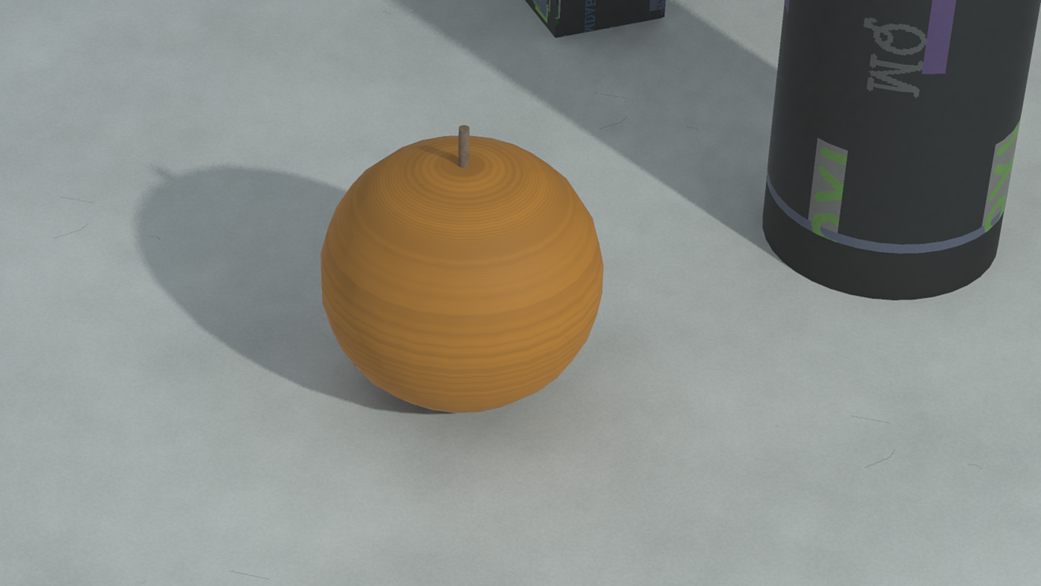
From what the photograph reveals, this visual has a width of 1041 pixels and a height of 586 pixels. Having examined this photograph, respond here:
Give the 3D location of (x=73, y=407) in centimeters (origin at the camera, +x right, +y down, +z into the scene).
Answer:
(-10.8, 2.8, 59.7)

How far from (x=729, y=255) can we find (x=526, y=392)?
9.6 centimetres

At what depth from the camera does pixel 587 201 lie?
0.674m

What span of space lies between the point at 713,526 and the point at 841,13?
0.425ft

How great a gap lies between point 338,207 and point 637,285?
0.309ft

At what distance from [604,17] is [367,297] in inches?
8.09

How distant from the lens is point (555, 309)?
22.39 inches

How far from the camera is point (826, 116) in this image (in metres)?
0.618

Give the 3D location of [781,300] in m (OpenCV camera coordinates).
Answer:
(0.067, 0.002, 0.640)

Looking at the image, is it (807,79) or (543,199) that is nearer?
(543,199)

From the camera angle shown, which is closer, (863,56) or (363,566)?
(363,566)

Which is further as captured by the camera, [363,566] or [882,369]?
[882,369]

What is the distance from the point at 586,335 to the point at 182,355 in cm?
10.3

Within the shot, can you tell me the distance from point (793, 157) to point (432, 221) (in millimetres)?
116

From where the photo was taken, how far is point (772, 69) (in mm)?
732

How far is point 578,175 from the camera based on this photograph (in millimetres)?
684

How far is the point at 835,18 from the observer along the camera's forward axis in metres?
0.602

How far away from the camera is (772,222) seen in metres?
0.655

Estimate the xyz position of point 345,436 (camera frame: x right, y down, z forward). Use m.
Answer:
(-0.042, 0.034, 0.591)

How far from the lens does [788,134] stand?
2.079 ft

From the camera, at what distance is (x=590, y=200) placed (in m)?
0.674
